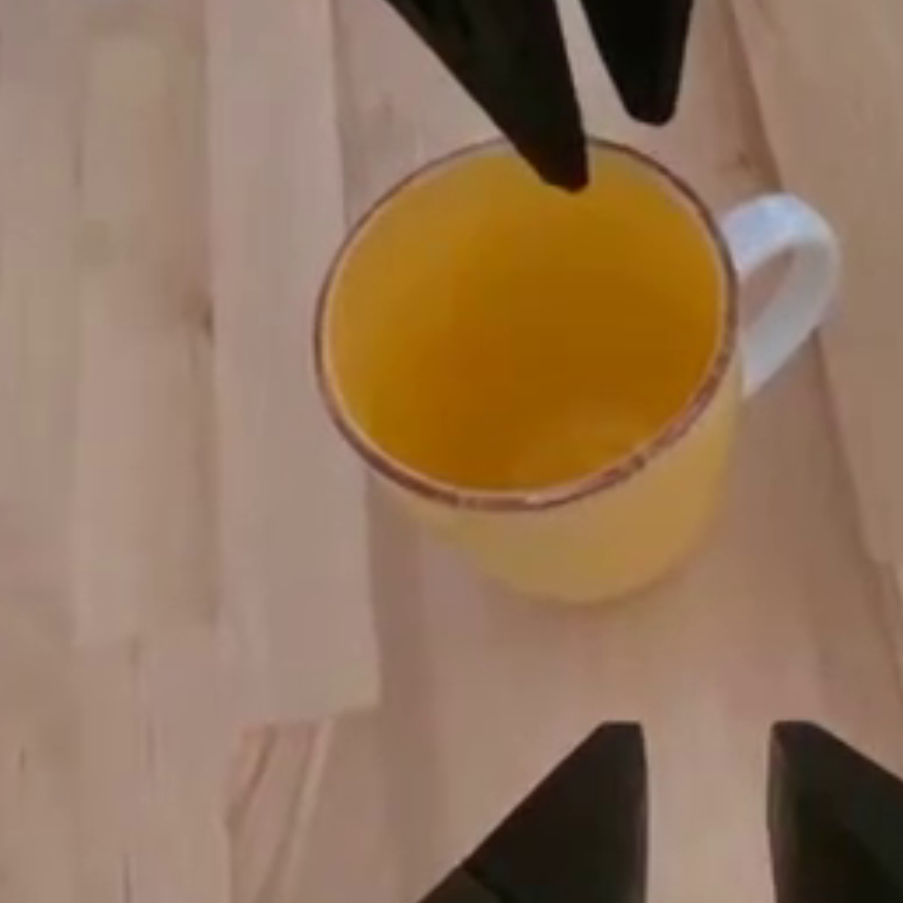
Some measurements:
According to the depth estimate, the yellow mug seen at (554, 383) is 29.9 centimeters from the camera.
